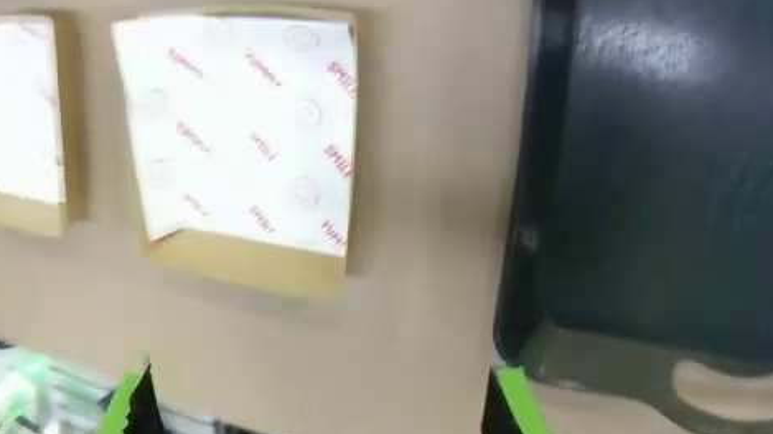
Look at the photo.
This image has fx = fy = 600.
The physical width of the paper-lined box comes out to 12.4 centimeters.
The depth at the black tray is 23.4 centimeters.
